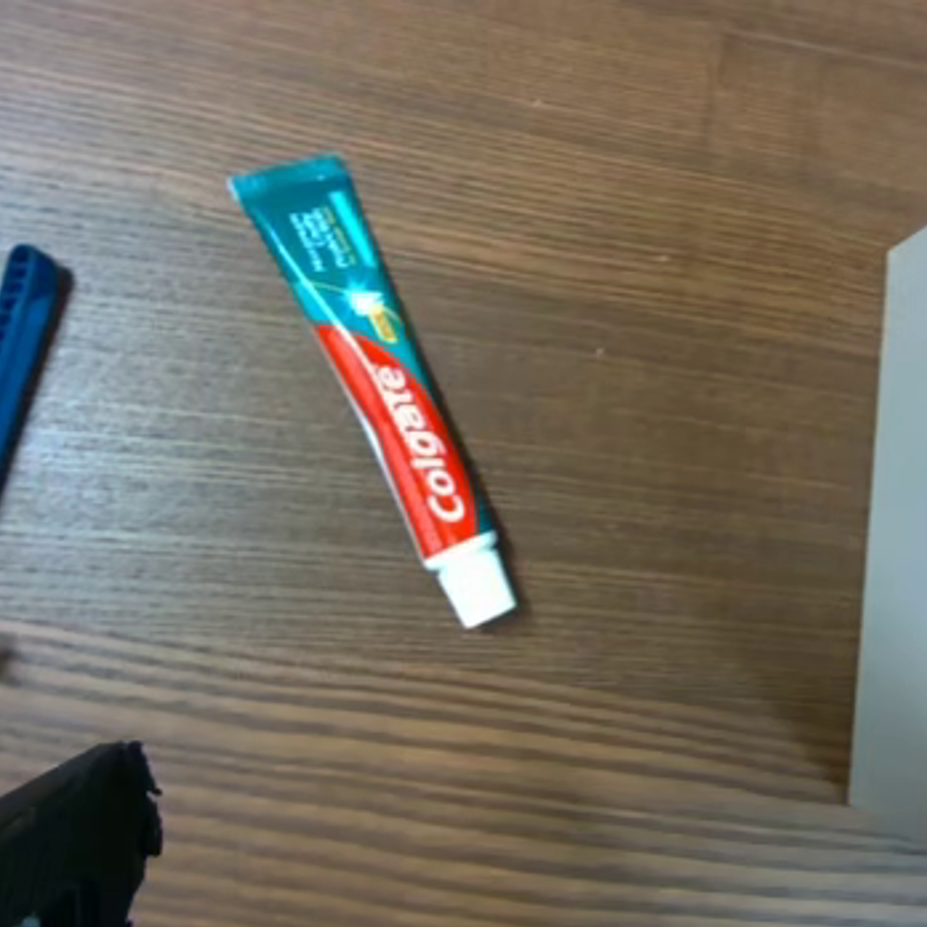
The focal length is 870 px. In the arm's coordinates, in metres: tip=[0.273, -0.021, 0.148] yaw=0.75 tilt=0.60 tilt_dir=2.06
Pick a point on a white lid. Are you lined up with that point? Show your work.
White lid: pixel (472, 574)
Going straight down, the gripper lands at: (472, 659)
Error right in the picture ≈ -0.002 m
Error up in the picture ≈ 0.025 m
Picture right, in the arm's axes = (cos(yaw), sin(yaw)) = (cos(0.75), sin(0.75)) = (0.732, 0.682)
Picture up, in the arm's axes = (-sin(yaw), cos(yaw)) = (-0.682, 0.732)
Move = error right × picture right + error up × picture up = -0.002 × (0.732, 0.682) + 0.025 × (-0.682, 0.732) = (-0.019, 0.017) m
Target = tip + move = (0.273, -0.021) + (-0.019, 0.017) = (0.254, -0.004) m
Distance to move = √((-0.019)² + 0.017²) = 0.025 m
Lined up (within 0.02 m)? 0.025 ≥ 0.02, so no
